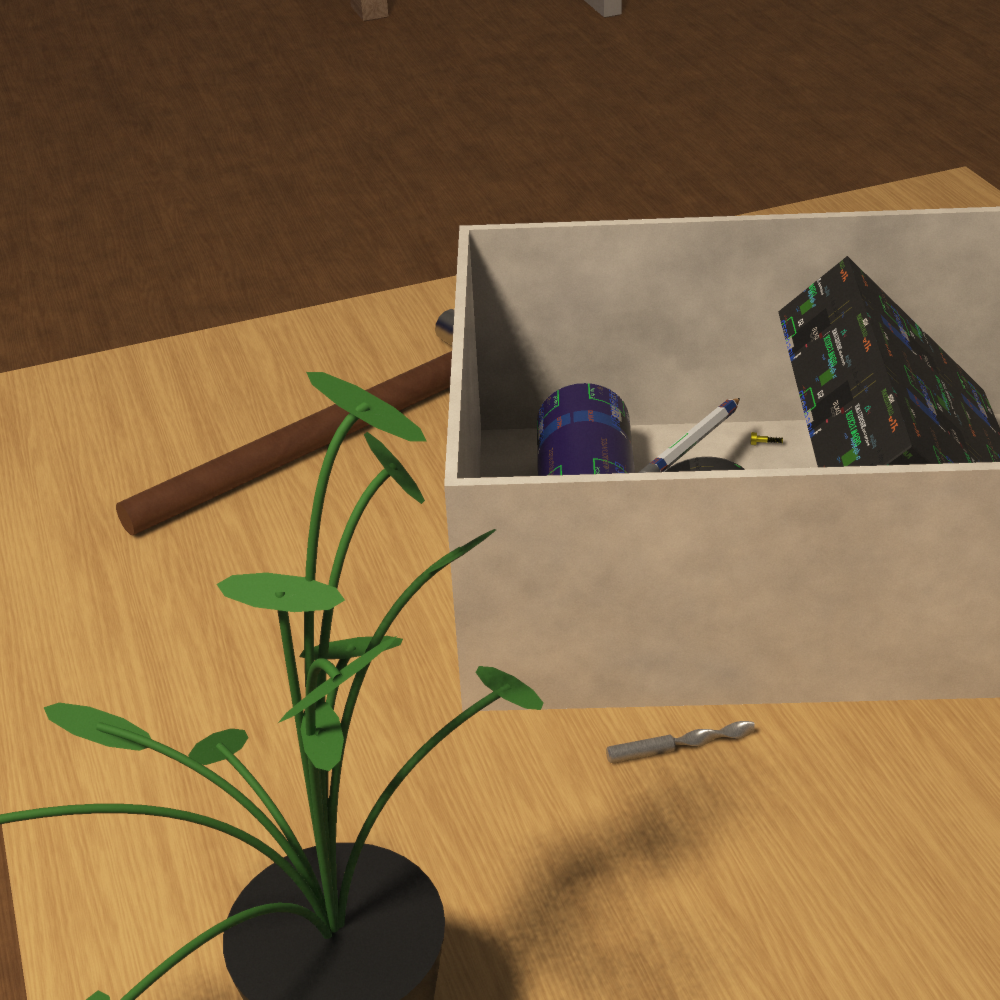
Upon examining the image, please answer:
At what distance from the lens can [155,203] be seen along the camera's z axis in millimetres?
3111

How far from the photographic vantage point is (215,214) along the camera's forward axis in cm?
306.2

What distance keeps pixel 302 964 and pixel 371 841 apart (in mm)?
176

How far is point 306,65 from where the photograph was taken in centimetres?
363.2

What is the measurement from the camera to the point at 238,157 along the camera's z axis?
3.260 meters

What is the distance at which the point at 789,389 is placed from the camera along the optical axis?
1.178m

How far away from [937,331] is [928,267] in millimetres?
54

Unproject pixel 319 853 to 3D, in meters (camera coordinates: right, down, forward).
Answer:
(-0.078, 0.153, 0.697)

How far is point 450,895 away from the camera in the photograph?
2.823 feet

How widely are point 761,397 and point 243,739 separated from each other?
0.559m

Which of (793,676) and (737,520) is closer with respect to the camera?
(737,520)

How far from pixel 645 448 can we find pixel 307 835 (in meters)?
0.416

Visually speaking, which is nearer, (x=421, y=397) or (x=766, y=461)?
(x=766, y=461)

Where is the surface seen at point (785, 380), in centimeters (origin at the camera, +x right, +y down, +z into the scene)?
(20.9, -8.7, 117.4)

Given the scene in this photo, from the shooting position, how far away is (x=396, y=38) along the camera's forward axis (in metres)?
3.738

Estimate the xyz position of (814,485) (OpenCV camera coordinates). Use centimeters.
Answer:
(17.0, -0.8, 86.6)

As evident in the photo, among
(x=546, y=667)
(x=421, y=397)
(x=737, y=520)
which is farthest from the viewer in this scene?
(x=421, y=397)

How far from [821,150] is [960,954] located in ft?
8.395

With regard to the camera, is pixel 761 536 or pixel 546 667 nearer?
pixel 761 536

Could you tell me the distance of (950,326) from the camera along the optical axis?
1.145 meters

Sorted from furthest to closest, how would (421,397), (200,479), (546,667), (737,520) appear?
(421,397) → (200,479) → (546,667) → (737,520)

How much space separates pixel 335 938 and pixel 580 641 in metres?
0.266

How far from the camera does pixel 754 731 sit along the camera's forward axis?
94.7 centimetres
